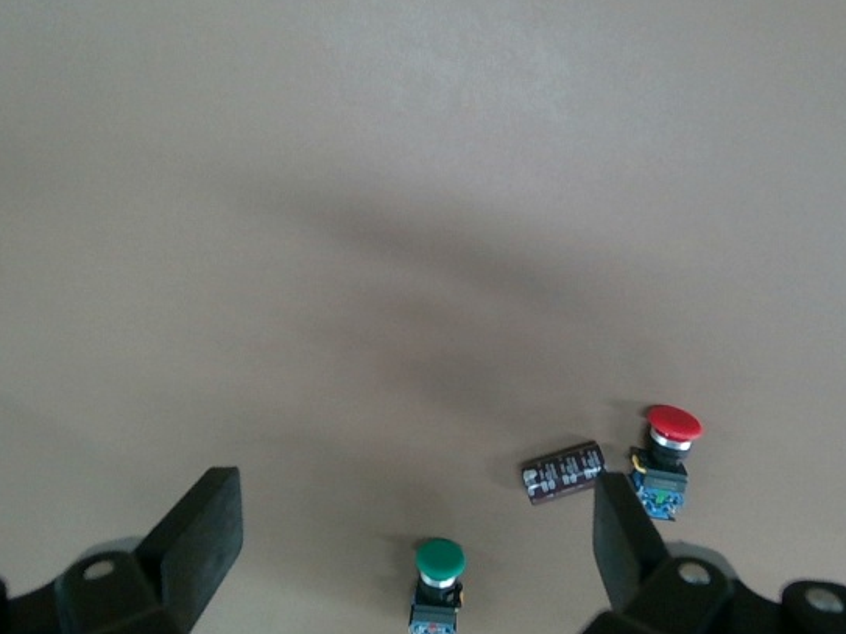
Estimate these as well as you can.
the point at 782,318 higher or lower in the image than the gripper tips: higher
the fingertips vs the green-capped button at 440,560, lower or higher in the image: higher
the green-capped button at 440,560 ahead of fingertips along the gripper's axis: 11 in
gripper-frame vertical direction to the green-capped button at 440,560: down
